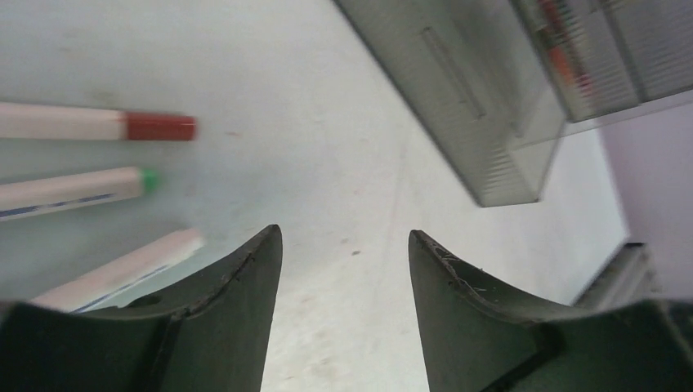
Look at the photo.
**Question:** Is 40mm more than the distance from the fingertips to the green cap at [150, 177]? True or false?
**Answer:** False

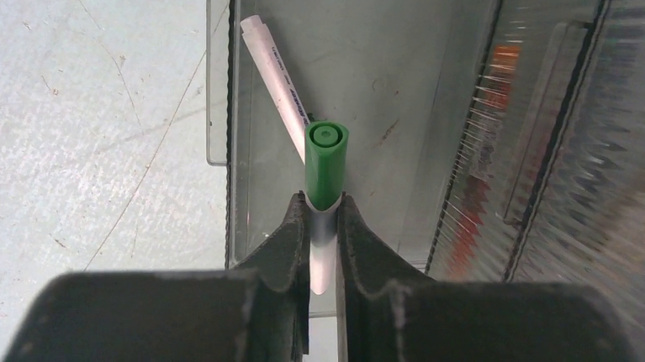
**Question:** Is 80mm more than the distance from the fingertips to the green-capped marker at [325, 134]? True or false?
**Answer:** True

